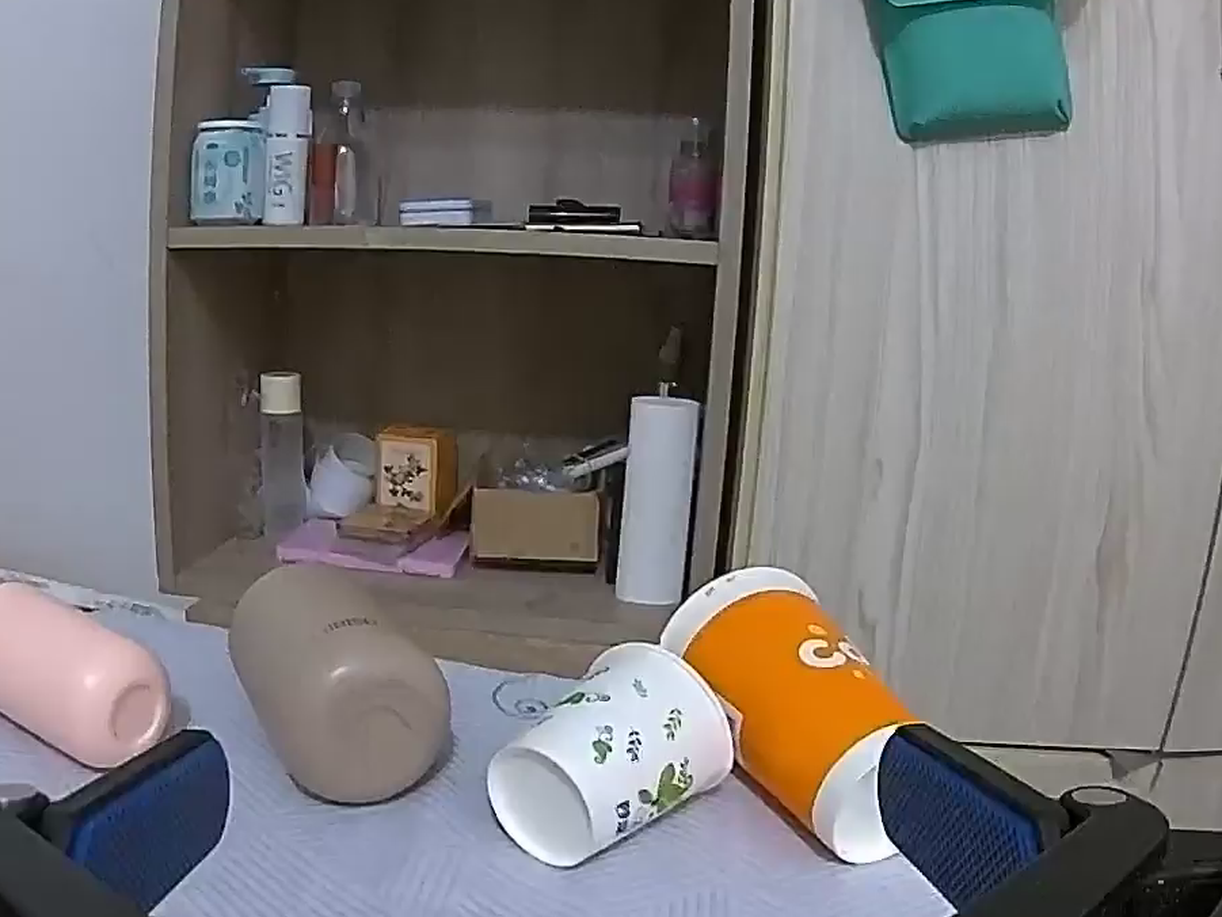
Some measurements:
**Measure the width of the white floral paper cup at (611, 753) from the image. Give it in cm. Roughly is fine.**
6

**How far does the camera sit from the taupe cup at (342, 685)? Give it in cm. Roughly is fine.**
38

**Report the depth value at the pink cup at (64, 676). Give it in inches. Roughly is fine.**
16

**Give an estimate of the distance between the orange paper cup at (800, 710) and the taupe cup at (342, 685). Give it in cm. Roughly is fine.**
18

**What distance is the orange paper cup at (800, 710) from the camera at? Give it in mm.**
394

